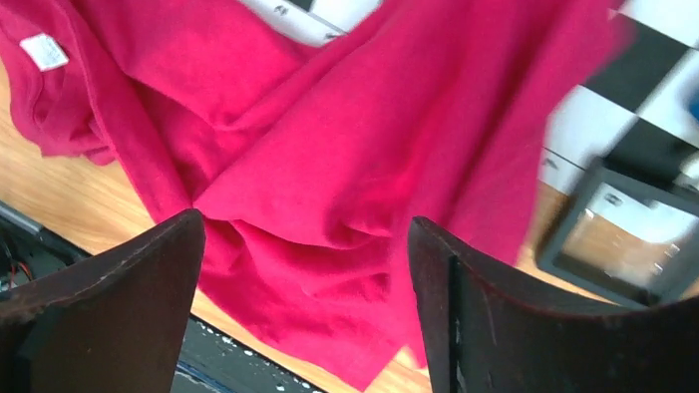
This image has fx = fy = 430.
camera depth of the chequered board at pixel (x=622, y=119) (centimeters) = 22.1
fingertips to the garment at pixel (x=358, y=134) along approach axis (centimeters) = 8.7
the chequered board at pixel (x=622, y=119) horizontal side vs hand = right
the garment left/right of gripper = right
